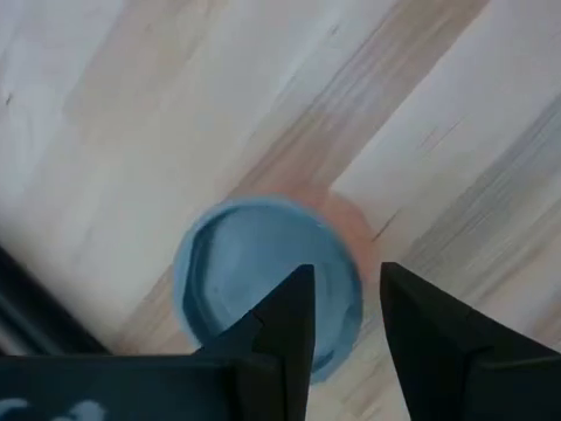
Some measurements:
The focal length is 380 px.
Depth-wise, which is further back, the point at x=23, y=218 or the point at x=188, y=377?
a: the point at x=23, y=218
b: the point at x=188, y=377
a

The point at x=392, y=64 closer than 4.2 in to the lens?
a: No
b: Yes
a

What's the camera depth reading for the point at x=394, y=172?
a: 31 in
b: 14 in
c: 6 in
c

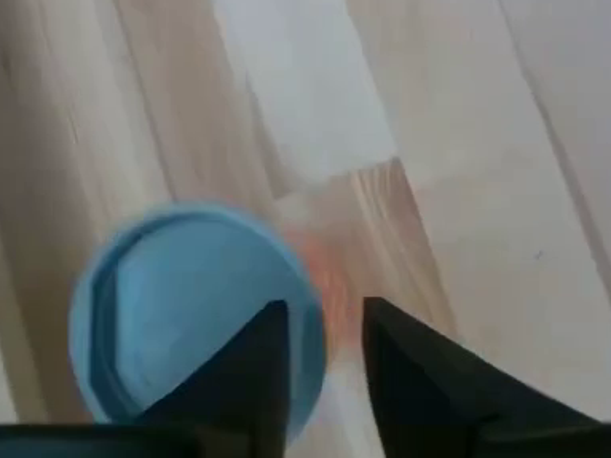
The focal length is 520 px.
Depth-wise, which is further back, the point at x=133, y=270 or the point at x=603, y=388?
a: the point at x=133, y=270
b: the point at x=603, y=388
b

The point at x=517, y=356 closer than 10 in to the lens?
a: Yes
b: No
a

What's the camera depth reading for the point at x=471, y=66?
a: 24 in
b: 15 in
c: 10 in
d: 6 in
d

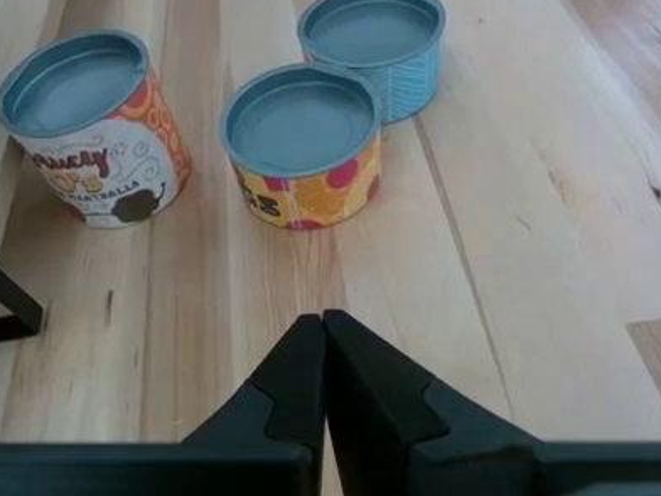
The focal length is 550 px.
Depth-wise, which is further back, the point at x=346, y=346 or the point at x=429, y=73?
a: the point at x=429, y=73
b: the point at x=346, y=346
a

The point at x=137, y=211 closer than 21 in to the lens?
a: No
b: Yes
b

What's the camera depth reading for the point at x=174, y=284?
a: 17 in
b: 8 in
b

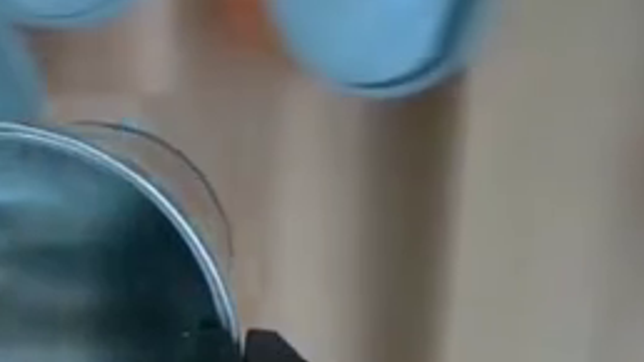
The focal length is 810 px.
The point at x=213, y=185 closer than 8 in to the lens?
a: No
b: Yes
a

What's the camera depth reading for the point at x=473, y=183?
a: 10 in
b: 45 in
c: 22 in
a

